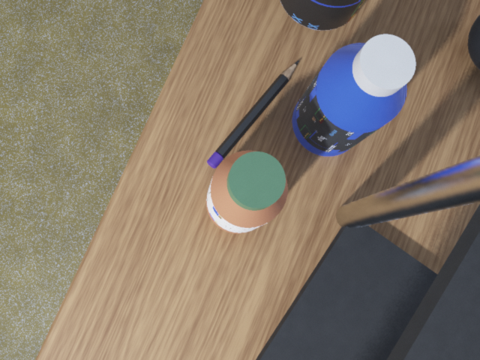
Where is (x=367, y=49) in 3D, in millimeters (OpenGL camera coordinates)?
(66, 68, -284)

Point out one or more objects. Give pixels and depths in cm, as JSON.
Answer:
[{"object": "bottle", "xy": [354, 94], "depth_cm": 30.1}]

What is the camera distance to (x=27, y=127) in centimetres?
119.3

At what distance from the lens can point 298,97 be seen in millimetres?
406

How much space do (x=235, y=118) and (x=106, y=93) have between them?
88.8 cm

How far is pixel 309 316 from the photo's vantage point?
0.370 metres

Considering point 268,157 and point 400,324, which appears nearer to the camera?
point 268,157

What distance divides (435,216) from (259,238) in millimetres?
132

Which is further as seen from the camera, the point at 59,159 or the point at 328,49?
the point at 59,159

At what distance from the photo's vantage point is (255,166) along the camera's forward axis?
11.23 inches

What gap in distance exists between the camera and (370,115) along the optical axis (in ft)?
1.012

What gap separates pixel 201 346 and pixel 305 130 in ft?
0.538

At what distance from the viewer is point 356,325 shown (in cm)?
37.3

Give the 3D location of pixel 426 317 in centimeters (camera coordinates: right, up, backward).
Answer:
(6.3, -4.7, -18.6)

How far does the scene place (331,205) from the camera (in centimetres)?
39.6

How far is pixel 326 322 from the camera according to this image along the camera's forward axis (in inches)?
14.61

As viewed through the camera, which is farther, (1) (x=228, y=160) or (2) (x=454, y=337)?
(1) (x=228, y=160)

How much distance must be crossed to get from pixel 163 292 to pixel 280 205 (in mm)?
117
